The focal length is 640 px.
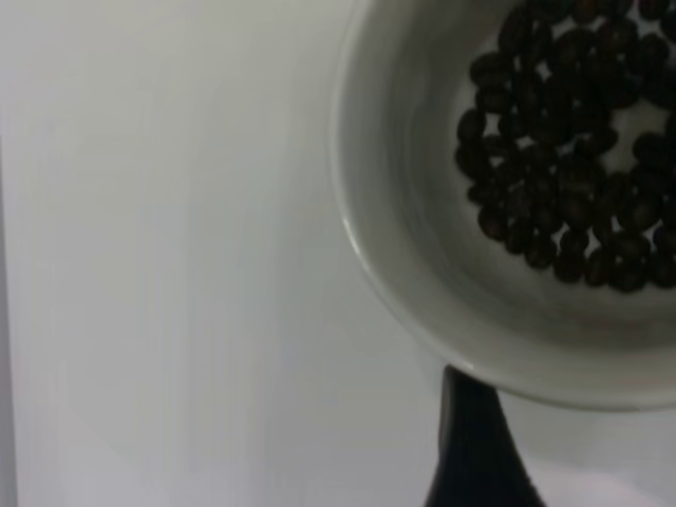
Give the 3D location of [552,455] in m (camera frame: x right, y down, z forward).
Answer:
(0.056, 0.052, 0.175)

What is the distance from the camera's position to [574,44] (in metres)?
0.156

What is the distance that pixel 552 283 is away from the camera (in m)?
0.166

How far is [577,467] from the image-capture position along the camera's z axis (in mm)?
172

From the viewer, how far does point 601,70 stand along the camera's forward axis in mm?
154

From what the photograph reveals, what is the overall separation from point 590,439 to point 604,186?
6.6cm

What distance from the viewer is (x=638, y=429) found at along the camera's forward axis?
0.163 metres

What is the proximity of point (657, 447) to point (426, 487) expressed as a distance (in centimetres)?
10.3

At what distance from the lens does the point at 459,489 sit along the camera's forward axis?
8.5 centimetres

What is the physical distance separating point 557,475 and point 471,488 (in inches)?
4.02

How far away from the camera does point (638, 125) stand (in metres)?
0.154

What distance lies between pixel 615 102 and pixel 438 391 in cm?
8.8

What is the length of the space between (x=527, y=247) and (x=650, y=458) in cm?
6.1

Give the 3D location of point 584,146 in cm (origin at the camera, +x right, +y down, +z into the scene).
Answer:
(5.8, -2.8, 15.9)

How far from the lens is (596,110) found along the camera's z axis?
0.157m

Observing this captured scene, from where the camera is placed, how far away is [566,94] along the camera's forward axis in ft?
0.519

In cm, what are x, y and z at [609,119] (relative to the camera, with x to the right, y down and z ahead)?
(6.4, -3.4, 15.7)
